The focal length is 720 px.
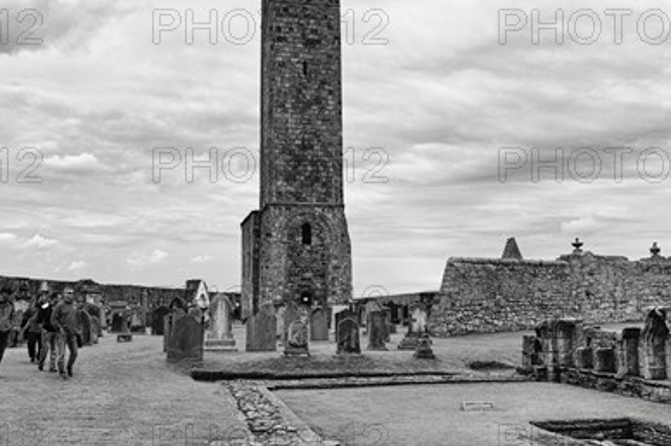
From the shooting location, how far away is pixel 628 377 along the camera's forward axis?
42.6ft

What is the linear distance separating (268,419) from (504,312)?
1923cm

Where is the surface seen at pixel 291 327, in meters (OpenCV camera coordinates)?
(-1.09, 2.56, 17.63)

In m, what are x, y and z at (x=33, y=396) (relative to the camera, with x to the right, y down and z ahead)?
(-4.46, 2.56, 10.55)

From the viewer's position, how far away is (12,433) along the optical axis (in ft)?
25.2

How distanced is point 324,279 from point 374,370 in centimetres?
1853

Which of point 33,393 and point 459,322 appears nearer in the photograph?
point 33,393

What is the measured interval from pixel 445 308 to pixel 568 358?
1112 centimetres

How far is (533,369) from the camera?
15.9m

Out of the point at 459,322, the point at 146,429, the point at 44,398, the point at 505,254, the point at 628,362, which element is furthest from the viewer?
the point at 505,254

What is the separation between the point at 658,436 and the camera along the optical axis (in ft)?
31.5

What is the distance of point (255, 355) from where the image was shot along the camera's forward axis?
18.4 metres

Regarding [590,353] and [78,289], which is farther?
[78,289]

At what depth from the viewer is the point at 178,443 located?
7516mm

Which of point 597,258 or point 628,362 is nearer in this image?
point 628,362

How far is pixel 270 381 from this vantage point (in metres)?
14.5

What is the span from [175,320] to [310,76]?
2116 centimetres

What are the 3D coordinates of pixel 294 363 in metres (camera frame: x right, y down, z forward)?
(-0.93, 3.19, 16.31)

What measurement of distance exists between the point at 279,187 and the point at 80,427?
26552 millimetres

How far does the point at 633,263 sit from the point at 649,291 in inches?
48.3

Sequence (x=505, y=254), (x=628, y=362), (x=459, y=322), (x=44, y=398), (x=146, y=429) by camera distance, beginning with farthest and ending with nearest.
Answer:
(x=505, y=254) → (x=459, y=322) → (x=628, y=362) → (x=44, y=398) → (x=146, y=429)

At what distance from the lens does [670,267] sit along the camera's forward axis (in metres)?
29.4

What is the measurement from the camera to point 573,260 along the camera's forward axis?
28.2 meters
